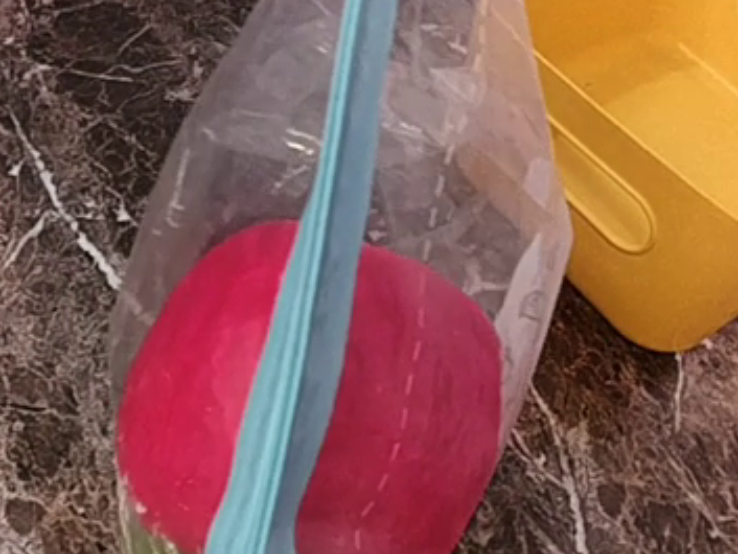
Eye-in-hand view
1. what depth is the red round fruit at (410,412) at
0.107 meters.
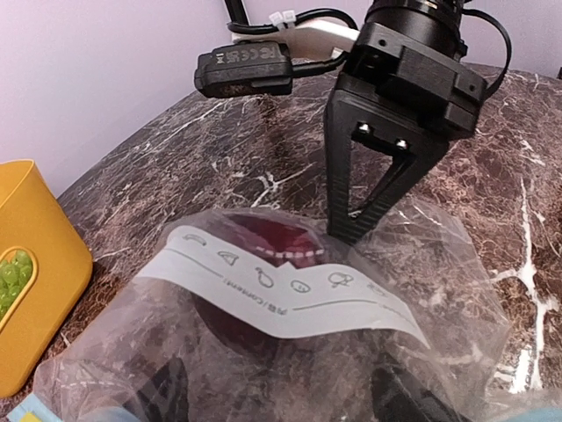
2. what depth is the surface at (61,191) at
0.443 meters.
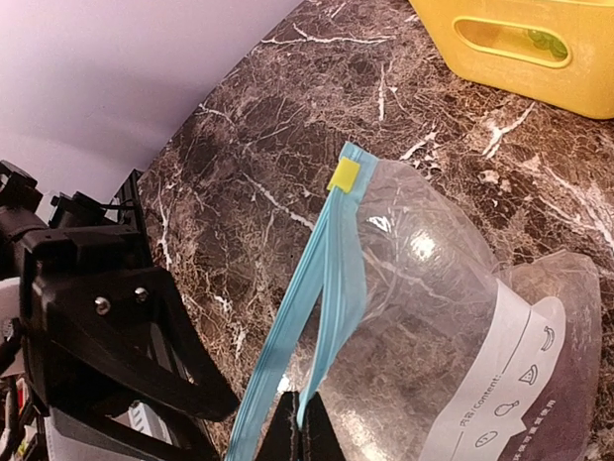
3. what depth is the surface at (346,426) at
0.210 meters.
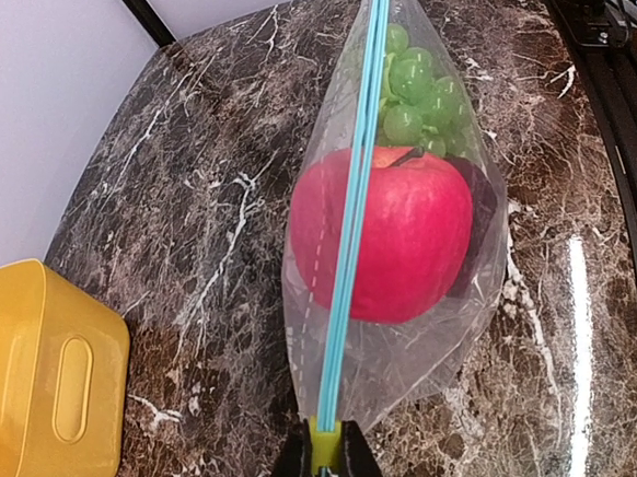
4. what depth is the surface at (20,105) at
0.443 meters.
